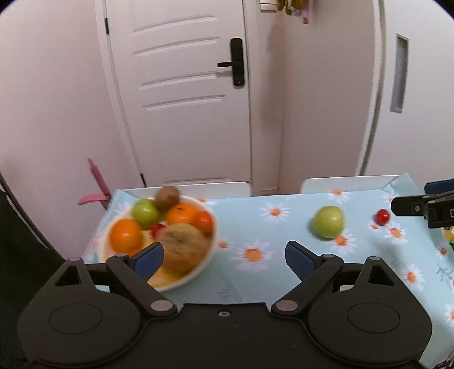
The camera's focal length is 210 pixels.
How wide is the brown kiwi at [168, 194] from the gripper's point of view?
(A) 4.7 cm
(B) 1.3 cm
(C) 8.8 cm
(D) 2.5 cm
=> (A)
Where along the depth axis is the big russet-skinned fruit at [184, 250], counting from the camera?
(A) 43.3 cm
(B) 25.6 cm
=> (B)
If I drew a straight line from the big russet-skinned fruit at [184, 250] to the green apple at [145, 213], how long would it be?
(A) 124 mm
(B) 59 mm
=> (A)
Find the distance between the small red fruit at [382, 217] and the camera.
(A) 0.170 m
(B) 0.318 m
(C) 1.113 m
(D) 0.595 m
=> (B)
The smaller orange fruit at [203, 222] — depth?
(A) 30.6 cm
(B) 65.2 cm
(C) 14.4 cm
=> (A)
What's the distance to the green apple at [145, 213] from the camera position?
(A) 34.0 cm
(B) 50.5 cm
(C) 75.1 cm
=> (A)
